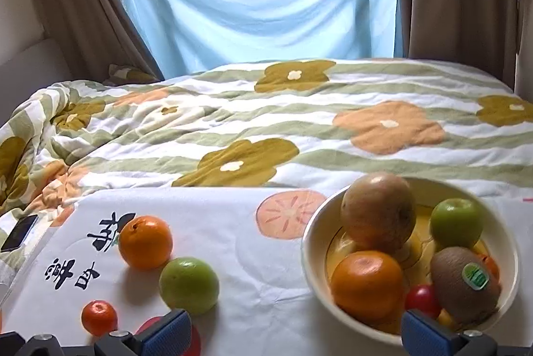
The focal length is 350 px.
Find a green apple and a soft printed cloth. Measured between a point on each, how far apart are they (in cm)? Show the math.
Green apple: at (188, 283), depth ≈ 28.6 cm
Soft printed cloth: at (316, 124), depth ≈ 88.4 cm
Difference in the image plane ≈ 35.2 cm
Depth difference = 88.4 - 28.6 = 59.8 cm
Straight-line distance = √(difference in the image plane² + depth difference²) = √(35.2² + 59.8²) = 69.4 cm
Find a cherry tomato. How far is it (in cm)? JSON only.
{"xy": [99, 318], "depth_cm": 28.8}
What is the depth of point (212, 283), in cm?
29.8
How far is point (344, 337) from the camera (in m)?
0.278
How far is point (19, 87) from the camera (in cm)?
108.9
